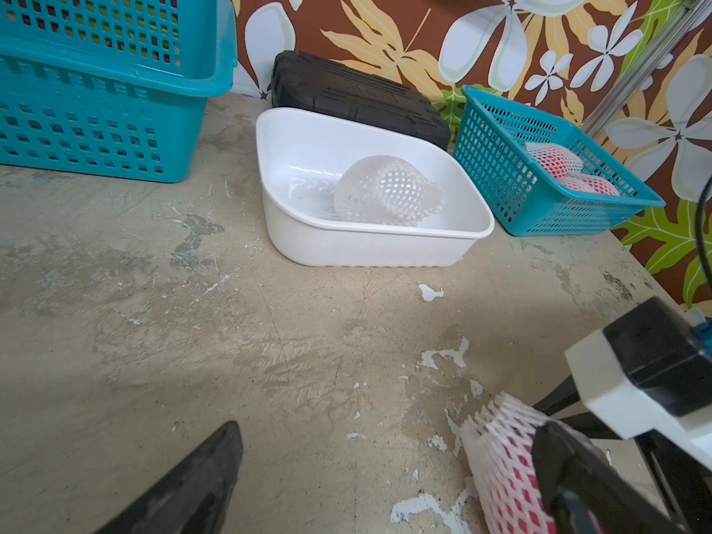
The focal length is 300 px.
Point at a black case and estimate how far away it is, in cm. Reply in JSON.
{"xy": [315, 83], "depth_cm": 36.8}
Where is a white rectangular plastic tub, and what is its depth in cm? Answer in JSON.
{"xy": [309, 145], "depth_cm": 34.0}
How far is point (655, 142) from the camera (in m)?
0.645
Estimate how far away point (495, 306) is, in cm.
35.1
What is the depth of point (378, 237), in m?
0.264
